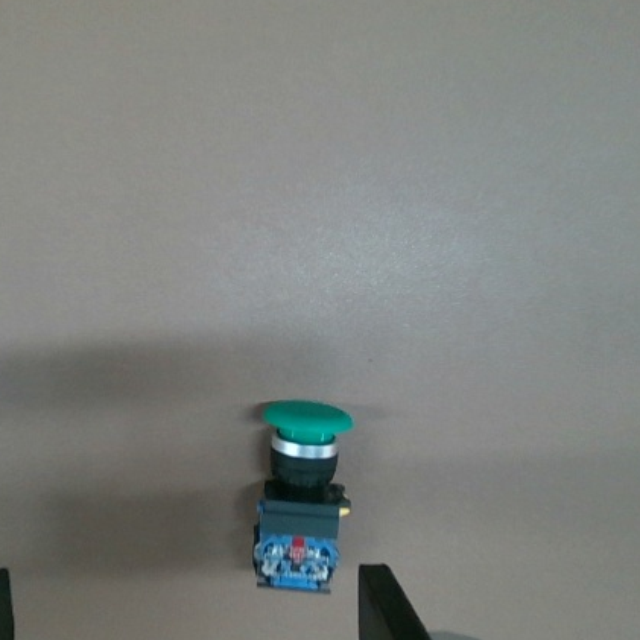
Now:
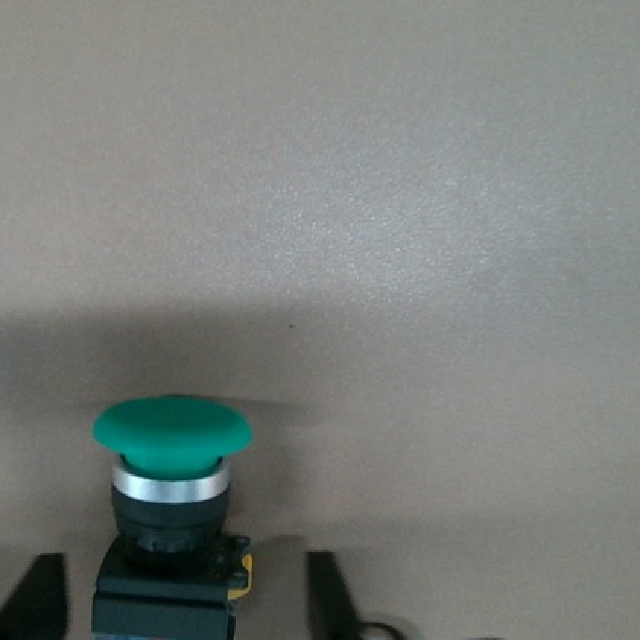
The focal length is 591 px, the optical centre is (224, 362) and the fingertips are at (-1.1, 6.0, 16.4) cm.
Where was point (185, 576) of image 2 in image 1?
[314, 500]
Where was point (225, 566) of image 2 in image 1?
[335, 498]
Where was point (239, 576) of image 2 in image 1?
[345, 502]
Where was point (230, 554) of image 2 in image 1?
[335, 492]
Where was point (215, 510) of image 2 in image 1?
[331, 464]
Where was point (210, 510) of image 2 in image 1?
[329, 464]
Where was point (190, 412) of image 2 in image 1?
[315, 409]
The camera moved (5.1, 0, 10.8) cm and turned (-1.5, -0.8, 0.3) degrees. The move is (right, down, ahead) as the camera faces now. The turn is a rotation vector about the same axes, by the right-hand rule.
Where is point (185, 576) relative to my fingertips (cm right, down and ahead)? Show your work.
Match in image 1: (314, 500)
Lens distortion: small
Corrected for the turn = (314, 500) rotated by (1.5, 0.8, -0.3) degrees = (323, 484)
Shift in x = 323 - 185 = 138 px
Pixels from centre = 323 - 224 = 99 px
Depth = (focal length · move right - pixels from centre · move ahead) / shift = (591 · 5.1 - 99 · 10.8) / 138 = (3014.1 - 1069.2) / 138 = 1944.9 / 138 = 14.1 cm
Right of the camera = (x - centre x) · depth / focal length = (185 - 224) · 14.1 / 591 = -0.9 cm
Down from the camera = (y - centre y) · depth / focal length = (576 - 362) · 14.1 / 591 = 5.1 cm
Offset = (right, down, depth) - fingertips = (-0.9, 5.1, 14.1) - (-1.1, 6.0, 16.4) = (0.2, -0.9, -2.3) cm
If I closed now, would that point be between the fingertips? maybe
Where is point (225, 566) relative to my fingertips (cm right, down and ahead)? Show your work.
Match in image 1: (335, 498)
Lens distortion: small
Corrected for the turn = (335, 498) rotated by (1.5, 0.8, -0.3) degrees = (344, 482)
Shift in x = 344 - 225 = 119 px
Pixels from centre = 344 - 224 = 120 px
Depth = (focal length · move right - pixels from centre · move ahead) / shift = (591 · 5.1 - 120 · 10.8) / 119 = (3014.1 - 1296) / 119 = 1718.1 / 119 = 14.4 cm
Right of the camera = (x - centre x) · depth / focal length = (225 - 224) · 14.4 / 591 = 0.0 cm
Down from the camera = (y - centre y) · depth / focal length = (566 - 362) · 14.4 / 591 = 5.0 cm
Offset = (right, down, depth) - fingertips = (0.0, 5.0, 14.4) - (-1.1, 6.0, 16.4) = (1.1, -1.0, -2.0) cm
If I closed now, would that point be between the fingertips? maybe
